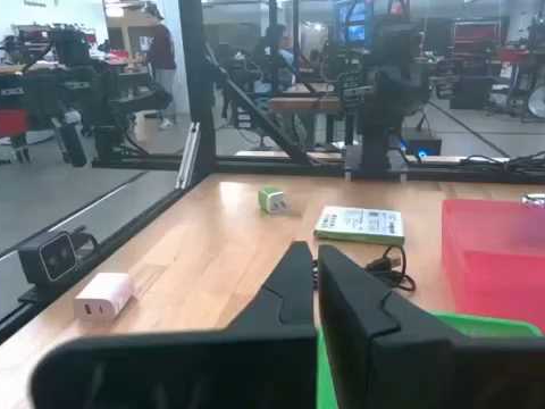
What's the length of the vector from the pale pink block at (105, 297) to the green block at (273, 199) in cm? Digits only.
29.2
Along the viewing direction, how far away is pixel (268, 198) in cm? Digits only.
58.7
Which would the camera see as farther away: the green block at (273, 199) or pixel (508, 101)?
pixel (508, 101)
Judging by depth only, is the pale pink block at (105, 297) nearer to the viewer than pixel (196, 98)?
Yes.
Check whether pixel (427, 197) lies at a greater depth than pixel (539, 50).
No.
Quick one: depth of pixel (379, 94) in cm? Digits only.
56.2
